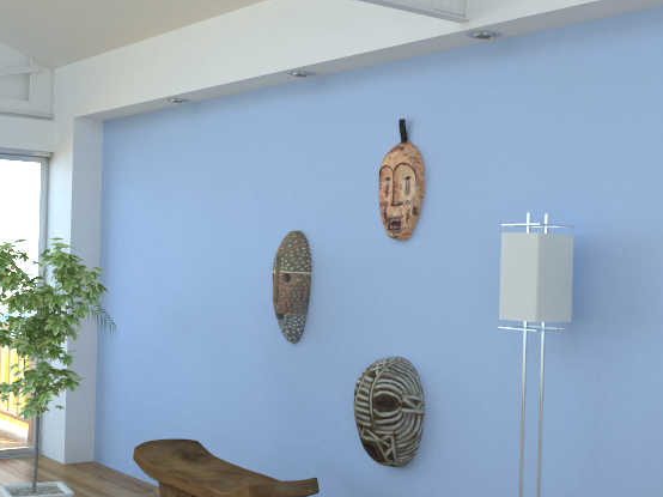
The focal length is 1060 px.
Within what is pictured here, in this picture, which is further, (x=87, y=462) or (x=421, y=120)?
(x=87, y=462)

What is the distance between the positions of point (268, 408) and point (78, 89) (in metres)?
2.67

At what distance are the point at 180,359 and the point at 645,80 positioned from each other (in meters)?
3.37

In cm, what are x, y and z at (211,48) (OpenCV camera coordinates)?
(-61, -101, 543)

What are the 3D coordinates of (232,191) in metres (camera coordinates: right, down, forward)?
(-0.52, -0.30, 5.61)

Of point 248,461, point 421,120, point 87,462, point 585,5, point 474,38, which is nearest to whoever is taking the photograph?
point 585,5

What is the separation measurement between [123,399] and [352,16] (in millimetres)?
3151

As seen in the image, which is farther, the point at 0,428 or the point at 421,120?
the point at 0,428

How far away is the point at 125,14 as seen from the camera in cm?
579

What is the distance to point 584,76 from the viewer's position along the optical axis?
3.70 m

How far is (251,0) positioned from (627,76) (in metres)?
2.14

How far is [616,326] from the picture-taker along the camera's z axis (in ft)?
11.6

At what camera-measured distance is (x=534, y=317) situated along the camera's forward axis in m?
3.52

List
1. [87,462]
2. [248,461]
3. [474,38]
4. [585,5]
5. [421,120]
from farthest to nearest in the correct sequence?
1. [87,462]
2. [248,461]
3. [421,120]
4. [474,38]
5. [585,5]

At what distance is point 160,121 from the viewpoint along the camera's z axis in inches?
248

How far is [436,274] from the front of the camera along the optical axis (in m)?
4.29

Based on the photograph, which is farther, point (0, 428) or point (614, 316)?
point (0, 428)

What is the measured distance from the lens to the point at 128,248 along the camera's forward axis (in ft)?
21.6

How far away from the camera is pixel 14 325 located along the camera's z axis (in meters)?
4.79

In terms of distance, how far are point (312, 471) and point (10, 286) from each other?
1.60 metres

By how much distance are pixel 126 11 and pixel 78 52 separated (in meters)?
1.00

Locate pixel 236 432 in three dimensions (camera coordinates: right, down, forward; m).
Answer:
(-0.49, 0.95, 5.50)

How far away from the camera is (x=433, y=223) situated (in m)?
4.32
